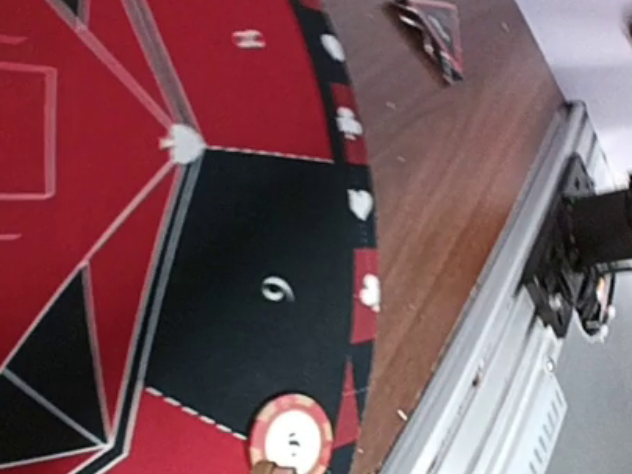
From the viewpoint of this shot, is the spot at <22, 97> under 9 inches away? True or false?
True
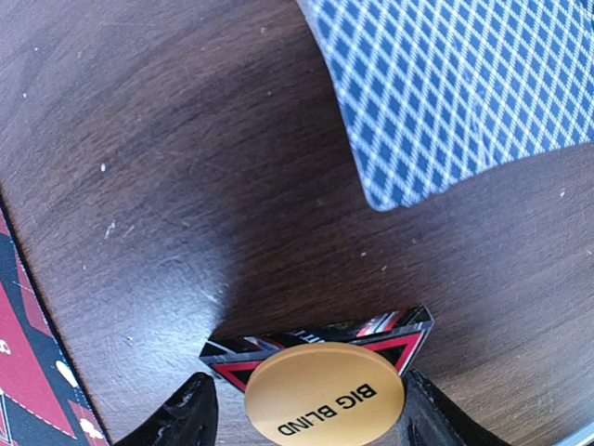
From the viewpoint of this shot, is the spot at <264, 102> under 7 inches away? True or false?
True
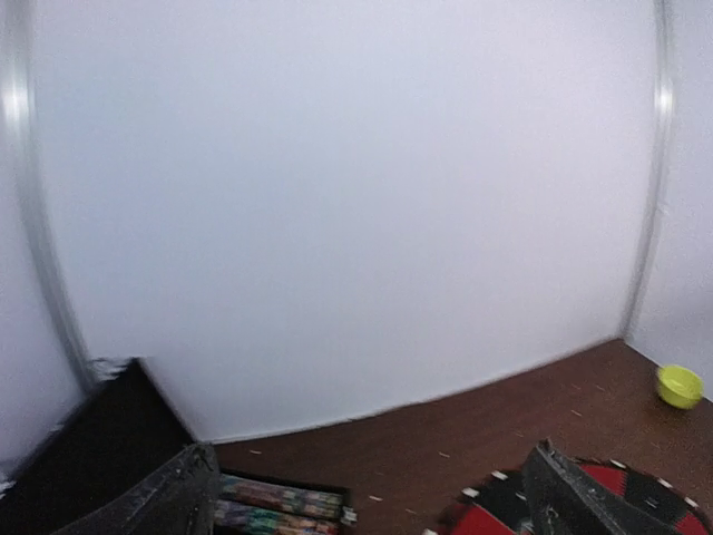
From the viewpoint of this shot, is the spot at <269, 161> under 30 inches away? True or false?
True
